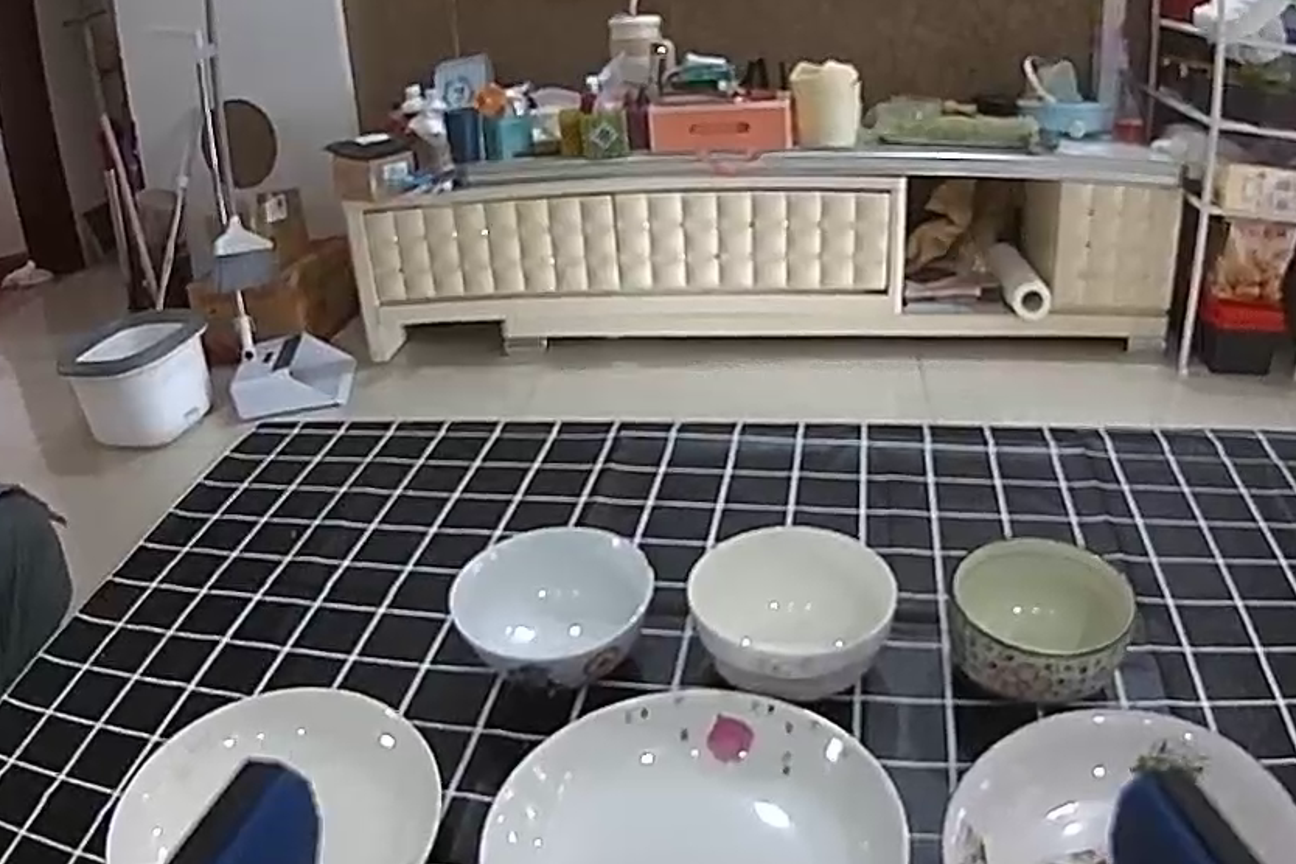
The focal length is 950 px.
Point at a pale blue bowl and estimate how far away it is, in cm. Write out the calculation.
Pixel: (550, 603)
Edge pixels: (449, 608), (648, 608)
Apparent span = 648 − 449 = 199 px
True span ≈ 11.2 cm
Depth = focal length × true span / apparent span = 950 × 11.2 / 199 = 53.5 cm
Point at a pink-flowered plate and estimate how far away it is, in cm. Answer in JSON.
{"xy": [695, 855], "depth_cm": 42.1}
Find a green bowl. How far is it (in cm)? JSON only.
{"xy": [1043, 619], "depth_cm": 52.5}
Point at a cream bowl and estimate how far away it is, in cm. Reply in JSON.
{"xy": [788, 606], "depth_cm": 54.5}
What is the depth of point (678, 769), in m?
0.459
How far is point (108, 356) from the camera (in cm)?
167.5
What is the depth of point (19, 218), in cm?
298.3
